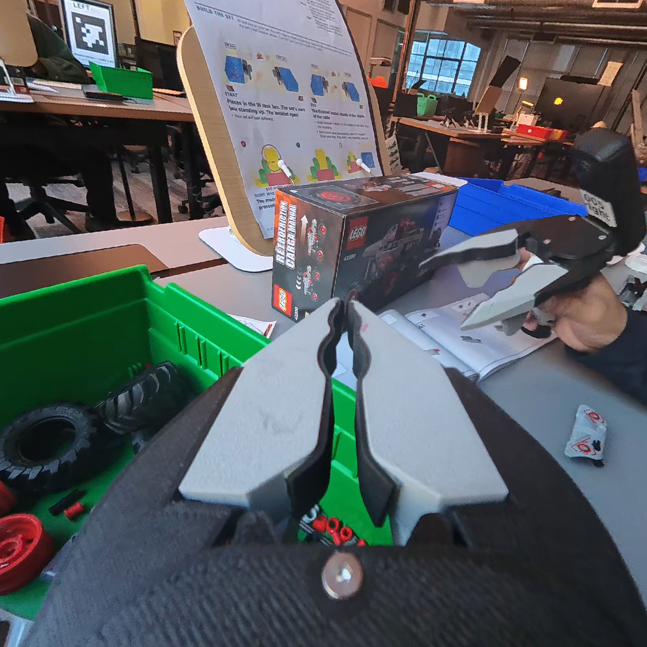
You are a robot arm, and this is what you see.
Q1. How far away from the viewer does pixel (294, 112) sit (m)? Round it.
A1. 0.45 m from the camera.

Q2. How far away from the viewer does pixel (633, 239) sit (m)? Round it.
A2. 0.29 m from the camera.

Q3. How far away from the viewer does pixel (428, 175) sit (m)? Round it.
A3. 0.54 m from the camera.

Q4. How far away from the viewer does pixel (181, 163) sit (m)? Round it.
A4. 2.18 m from the camera.

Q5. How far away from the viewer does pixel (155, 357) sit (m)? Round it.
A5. 0.30 m from the camera.

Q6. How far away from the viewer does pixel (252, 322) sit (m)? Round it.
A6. 0.40 m from the camera.

